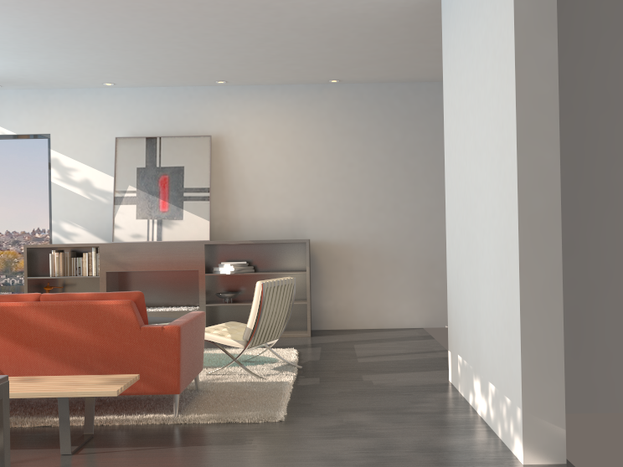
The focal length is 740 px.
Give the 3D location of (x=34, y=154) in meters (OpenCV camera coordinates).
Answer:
(-3.56, -1.02, 9.65)

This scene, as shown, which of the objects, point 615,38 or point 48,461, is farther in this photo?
point 615,38

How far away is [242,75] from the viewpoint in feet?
29.4

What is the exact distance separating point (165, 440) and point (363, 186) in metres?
5.65

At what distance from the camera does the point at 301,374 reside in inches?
251

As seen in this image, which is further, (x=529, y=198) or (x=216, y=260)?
(x=216, y=260)

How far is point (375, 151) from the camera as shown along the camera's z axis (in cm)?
949

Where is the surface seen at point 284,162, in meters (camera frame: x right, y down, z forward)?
(-0.35, -0.91, 9.51)

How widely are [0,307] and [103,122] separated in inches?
208

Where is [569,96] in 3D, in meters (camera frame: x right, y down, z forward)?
(1.68, -0.89, 4.78)

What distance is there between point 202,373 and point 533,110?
3701 millimetres

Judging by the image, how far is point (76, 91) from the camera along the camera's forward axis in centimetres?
956

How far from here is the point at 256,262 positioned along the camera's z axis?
30.7ft

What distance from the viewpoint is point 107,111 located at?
9.56m

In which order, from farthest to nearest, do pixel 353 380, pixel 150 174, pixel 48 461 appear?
pixel 150 174, pixel 353 380, pixel 48 461

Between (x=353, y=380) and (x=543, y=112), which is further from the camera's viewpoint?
(x=353, y=380)

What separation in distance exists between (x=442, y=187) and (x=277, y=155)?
2153 millimetres

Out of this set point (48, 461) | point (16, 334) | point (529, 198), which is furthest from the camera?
point (16, 334)

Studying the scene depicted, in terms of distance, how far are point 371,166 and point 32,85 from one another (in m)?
4.37

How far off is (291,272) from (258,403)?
149 inches

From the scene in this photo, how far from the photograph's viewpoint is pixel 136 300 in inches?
186

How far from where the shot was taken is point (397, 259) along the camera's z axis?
948cm

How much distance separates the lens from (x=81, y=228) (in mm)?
9551
